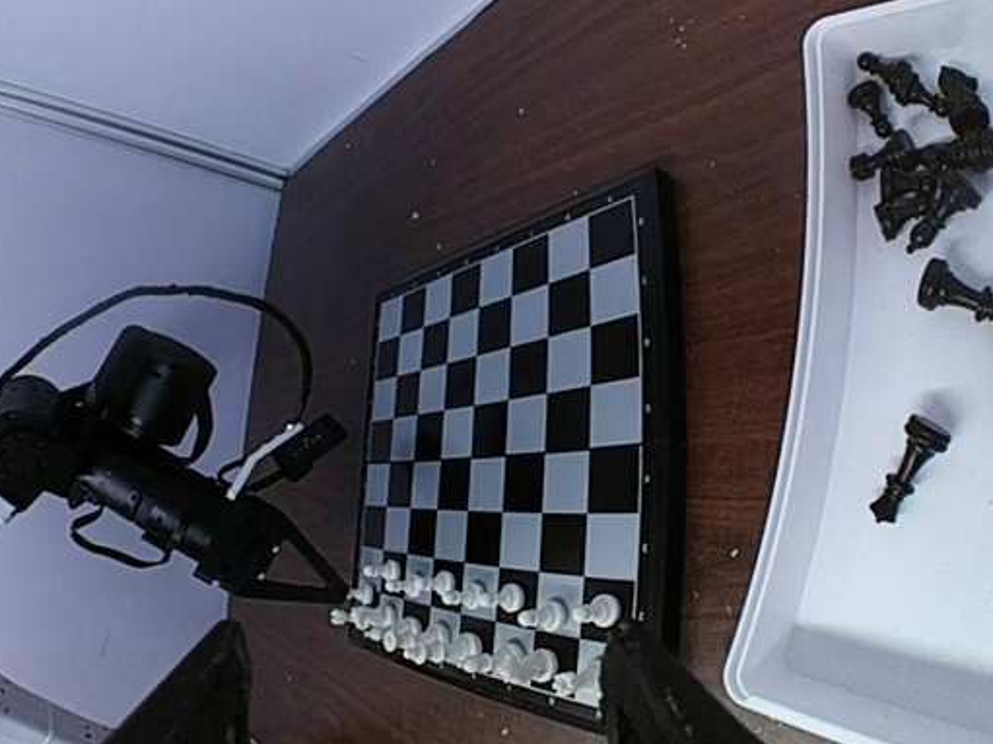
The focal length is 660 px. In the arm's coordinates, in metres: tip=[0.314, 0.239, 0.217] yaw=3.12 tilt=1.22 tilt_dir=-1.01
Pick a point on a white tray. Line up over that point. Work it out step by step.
White tray: at (883, 632)
Going straight down, the gripper lands at: (878, 586)
Offset right in the picture ≈ 0.000 m
Offset up in the picture ≈ -0.018 m
Picture right, in the arm's axes = (cos(yaw), sin(yaw)) = (cos(3.12), sin(3.12)) = (-1.000, 0.022)
Picture up, in the arm's axes = (-sin(yaw), cos(yaw)) = (-0.022, -1.000)
Move = offset right × picture right + offset up × picture up = 0.000 × (-1.000, 0.022) + (-0.018) × (-0.022, -1.000) = (0.000, 0.018) m
New position = tip + move = (0.314, 0.239) + (0.000, 0.018) = (0.314, 0.257) m
Distance to move = √(0.000² + 0.018²) = 0.018 m
Lined up before moving (within 0.02 m)? 0.018 < 0.02, so yes
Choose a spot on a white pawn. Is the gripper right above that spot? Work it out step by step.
White pawn: at (603, 612)
Going straight down, the gripper lands at: (878, 586)
Offset right in the picture ≈ -0.124 m
Offset up in the picture ≈ 0.008 m (measured parallel to the ground, though from here the point appears below the landing spot)
Picture right, in the arm's axes = (cos(yaw), sin(yaw)) = (cos(3.12), sin(3.12)) = (-1.000, 0.022)
Picture up, in the arm's axes = (-sin(yaw), cos(yaw)) = (-0.022, -1.000)
Move = offset right × picture right + offset up × picture up = -0.124 × (-1.000, 0.022) + 0.008 × (-0.022, -1.000) = (0.124, -0.011) m
New position = tip + move = (0.314, 0.239) + (0.124, -0.011) = (0.438, 0.228) m
Distance to move = √(0.124² + (-0.011)²) = 0.124 m
Lined up (within 0.02 m)? 0.124 ≥ 0.02, so no
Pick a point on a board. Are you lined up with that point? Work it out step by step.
Board: at (525, 457)
Going straight down, the gripper lands at: (878, 586)
Offset right in the picture ≈ -0.173 m
Offset up in the picture ≈ 0.097 m
Picture right, in the arm's axes = (cos(yaw), sin(yaw)) = (cos(3.12), sin(3.12)) = (-1.000, 0.022)
Picture up, in the arm's axes = (-sin(yaw), cos(yaw)) = (-0.022, -1.000)
Move = offset right × picture right + offset up × picture up = -0.173 × (-1.000, 0.022) + 0.097 × (-0.022, -1.000) = (0.171, -0.101) m
New position = tip + move = (0.314, 0.239) + (0.171, -0.101) = (0.485, 0.138) m
Distance to move = √(0.171² + (-0.101)²) = 0.199 m
Lined up (within 0.02 m)? 0.199 ≥ 0.02, so no
